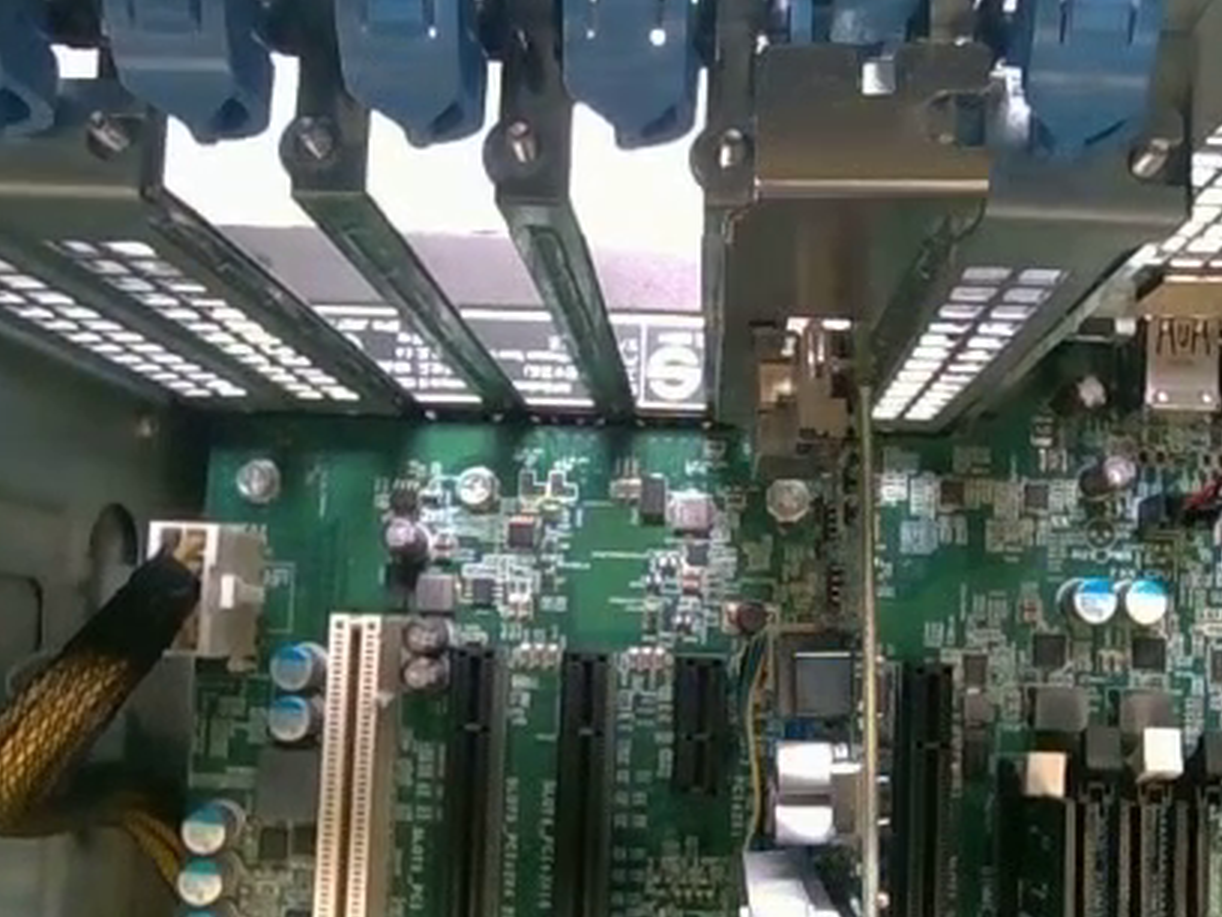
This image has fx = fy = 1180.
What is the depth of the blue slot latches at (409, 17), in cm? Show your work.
Actual size ≈ 1.2 cm
Edges: (336, 26), (473, 10)
Apparent size = √((473 - 336)² + (26 - 10)²) = 138 px
Depth = focal length · actual size / apparent size = 1180 · 1.2 / 138 = 10.3 cm
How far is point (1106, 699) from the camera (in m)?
0.219
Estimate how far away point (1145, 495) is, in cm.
22.2
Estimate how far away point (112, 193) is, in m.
0.116
